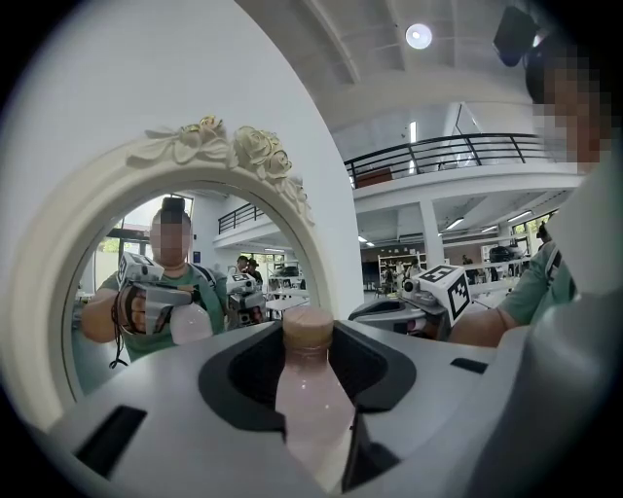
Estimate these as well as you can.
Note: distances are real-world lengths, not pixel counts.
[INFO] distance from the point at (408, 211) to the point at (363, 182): 1.18 m
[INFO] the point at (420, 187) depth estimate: 2.23 m
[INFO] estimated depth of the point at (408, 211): 2.85 m
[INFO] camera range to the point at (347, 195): 0.85 m
